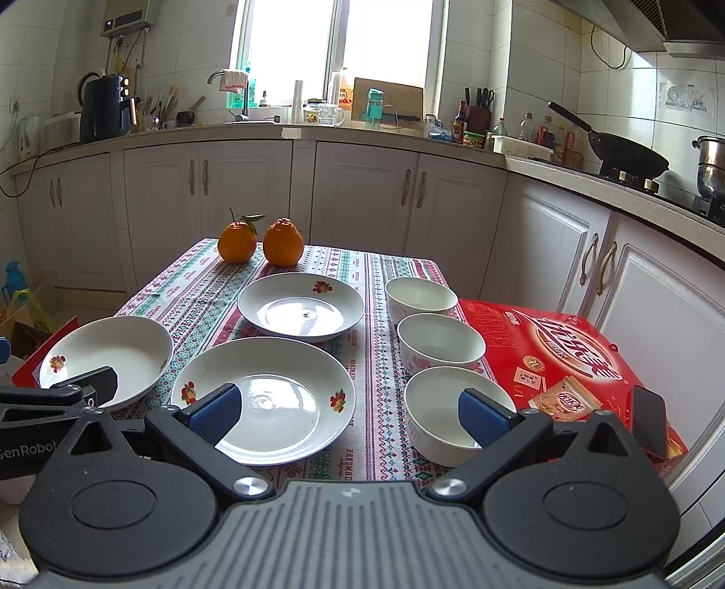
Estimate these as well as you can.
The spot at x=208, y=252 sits 69 centimetres from the camera.
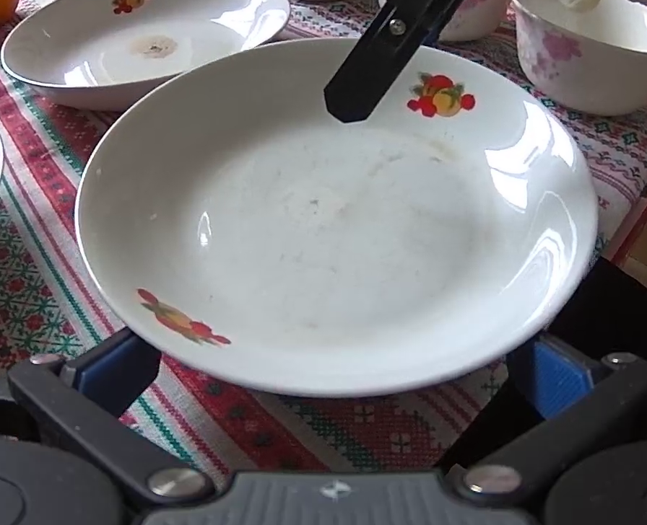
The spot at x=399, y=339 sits 16 centimetres from the camera.
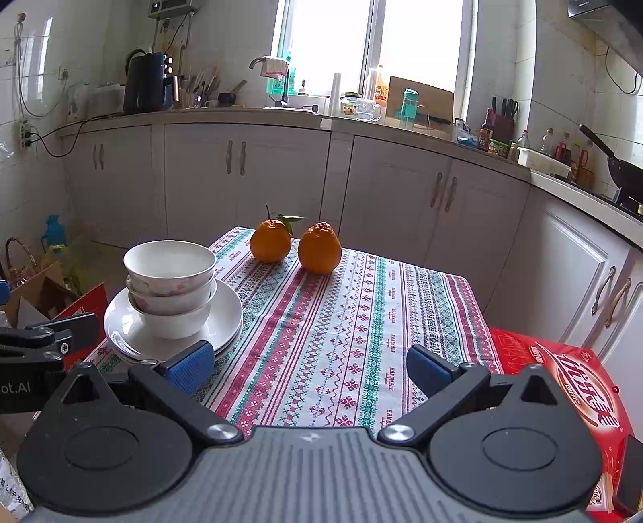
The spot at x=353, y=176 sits 111 centimetres from the camera.
